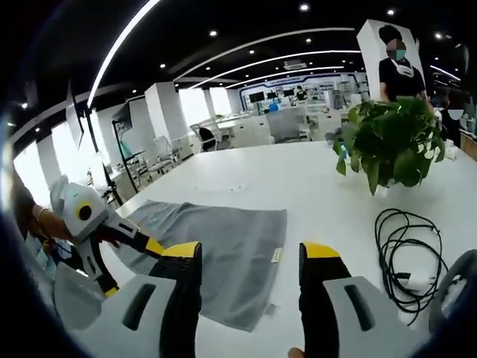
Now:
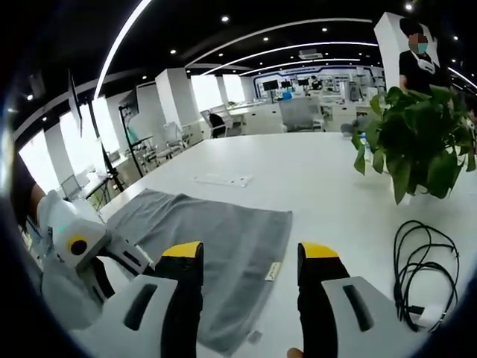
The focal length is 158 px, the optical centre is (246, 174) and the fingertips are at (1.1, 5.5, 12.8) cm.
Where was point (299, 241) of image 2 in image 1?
[300, 240]
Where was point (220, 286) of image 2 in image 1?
[234, 271]
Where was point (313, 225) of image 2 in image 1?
[304, 218]
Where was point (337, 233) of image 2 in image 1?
[325, 223]
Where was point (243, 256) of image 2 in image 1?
[250, 247]
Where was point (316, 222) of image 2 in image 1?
[307, 216]
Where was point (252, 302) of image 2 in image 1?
[263, 281]
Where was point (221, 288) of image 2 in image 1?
[235, 273]
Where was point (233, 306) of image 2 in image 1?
[248, 286]
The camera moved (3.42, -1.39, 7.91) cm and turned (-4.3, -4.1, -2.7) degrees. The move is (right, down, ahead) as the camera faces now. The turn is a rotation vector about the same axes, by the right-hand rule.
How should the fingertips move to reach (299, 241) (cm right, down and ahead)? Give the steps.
In image 1: (300, 240)
Lens distortion: too large to triangulate
Depth ≈ 28.3 cm
Right of the camera ≈ 10.7 cm
Down from the camera ≈ 13.5 cm
From the fingertips = (right, down, depth) - fingertips = (10.7, 13.5, 28.3) - (1.1, 5.5, 12.8) = (9.6, 8.0, 15.5) cm
If I closed now, would that point be between the fingertips? no
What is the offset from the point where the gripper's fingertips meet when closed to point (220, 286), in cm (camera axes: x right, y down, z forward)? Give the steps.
In image 1: (234, 271)
Lens distortion: too large to triangulate
Depth ≈ 22.9 cm
Right of the camera ≈ -4.7 cm
Down from the camera ≈ 20.1 cm
From the fingertips = (right, down, depth) - fingertips = (-4.7, 20.1, 22.9) - (1.1, 5.5, 12.8) = (-5.8, 14.6, 10.1) cm
If I closed now, would that point be between the fingertips? no
